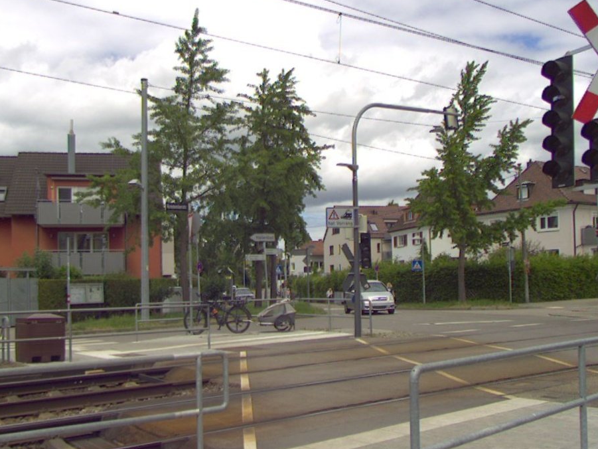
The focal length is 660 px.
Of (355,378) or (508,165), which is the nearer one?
(355,378)

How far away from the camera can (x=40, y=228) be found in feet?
120

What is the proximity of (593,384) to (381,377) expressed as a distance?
2.72 metres

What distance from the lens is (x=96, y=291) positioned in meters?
27.6

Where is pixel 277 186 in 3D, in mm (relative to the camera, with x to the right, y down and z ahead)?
(-1057, -1708, 30905)

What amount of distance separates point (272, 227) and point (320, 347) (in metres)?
17.2

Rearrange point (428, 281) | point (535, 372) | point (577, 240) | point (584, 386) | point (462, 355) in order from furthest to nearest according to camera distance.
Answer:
point (577, 240)
point (428, 281)
point (462, 355)
point (535, 372)
point (584, 386)

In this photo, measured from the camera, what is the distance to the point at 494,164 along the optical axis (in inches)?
1498

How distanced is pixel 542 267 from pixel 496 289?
11.6ft

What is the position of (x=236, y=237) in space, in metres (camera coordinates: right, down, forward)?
(-3.03, 0.60, 31.53)

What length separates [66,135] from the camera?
39114 millimetres

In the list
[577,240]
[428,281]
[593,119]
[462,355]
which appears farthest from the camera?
[577,240]

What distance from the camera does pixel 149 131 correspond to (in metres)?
26.2

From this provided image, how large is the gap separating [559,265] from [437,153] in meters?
13.1

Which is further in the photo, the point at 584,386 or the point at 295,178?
the point at 295,178

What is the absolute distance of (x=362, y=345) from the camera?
47.4 feet

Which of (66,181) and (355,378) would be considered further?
(66,181)

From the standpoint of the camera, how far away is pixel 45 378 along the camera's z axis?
10.0 m

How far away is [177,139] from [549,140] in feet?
63.9

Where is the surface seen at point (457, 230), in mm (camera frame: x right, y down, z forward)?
(8560, 382, 37283)

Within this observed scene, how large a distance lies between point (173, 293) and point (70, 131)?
16.1 metres

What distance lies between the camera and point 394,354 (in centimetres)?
1289

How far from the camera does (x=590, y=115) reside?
23.5ft
